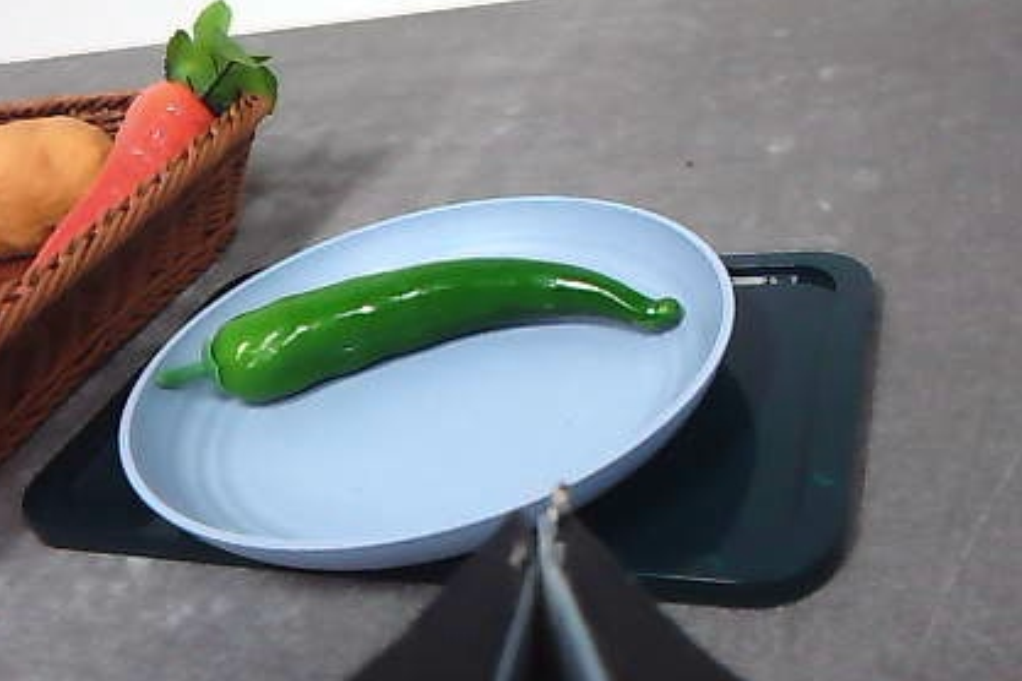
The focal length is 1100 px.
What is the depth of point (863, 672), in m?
0.254
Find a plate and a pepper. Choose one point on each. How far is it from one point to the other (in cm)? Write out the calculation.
Plate: at (390, 466), depth ≈ 34.8 cm
Pepper: at (327, 331), depth ≈ 38.0 cm
Difference in the image plane ≈ 5.0 cm
Depth difference = 38.0 − 34.8 = 3.2 cm
Total distance = √(difference in the image plane² + depth difference²) = √(5.0² + 3.2²) = 5.9 cm
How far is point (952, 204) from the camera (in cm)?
41.8
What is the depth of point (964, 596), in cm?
26.6
